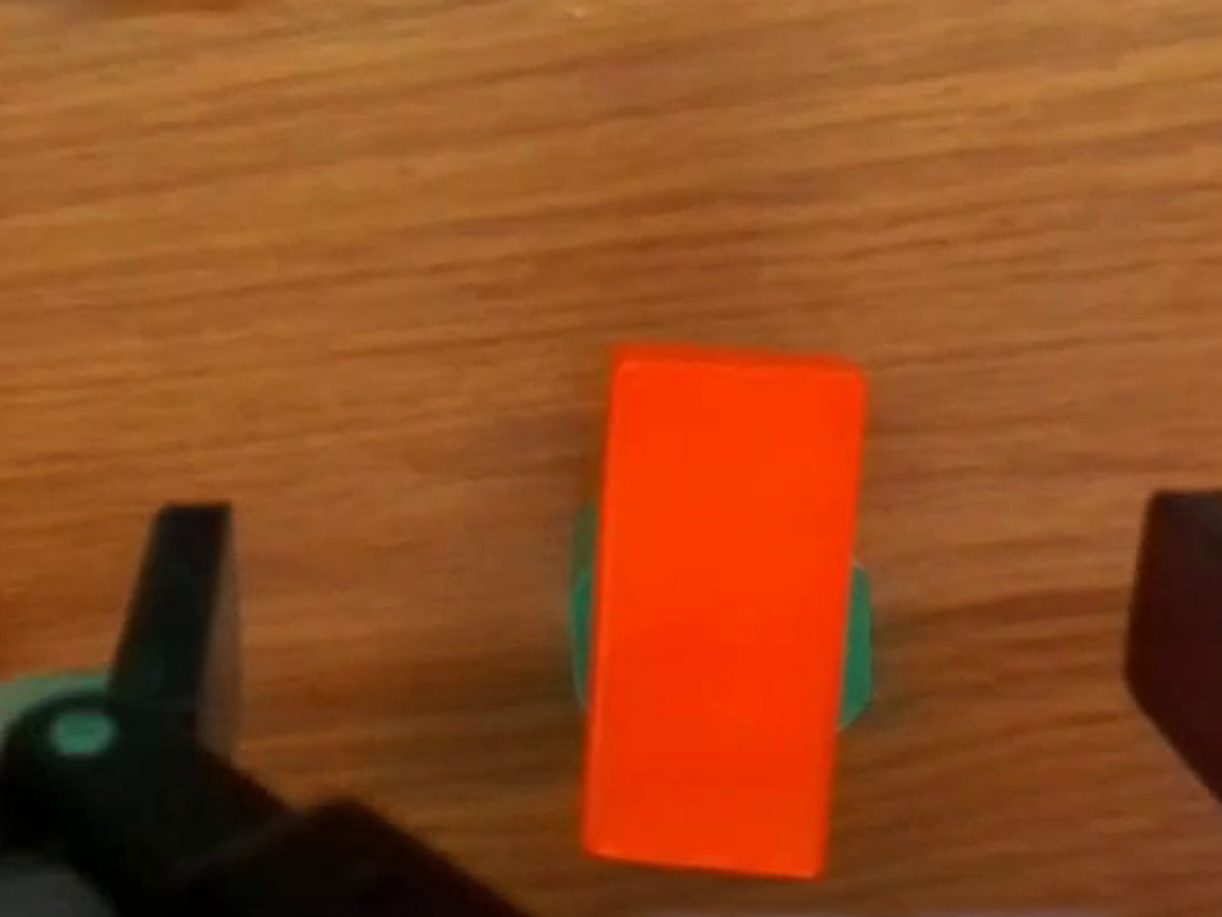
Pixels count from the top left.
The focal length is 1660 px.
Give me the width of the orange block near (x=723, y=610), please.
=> About 2.8 centimeters
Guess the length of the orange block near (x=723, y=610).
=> About 6.1 centimeters
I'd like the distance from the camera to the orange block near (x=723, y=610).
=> About 19.1 centimeters
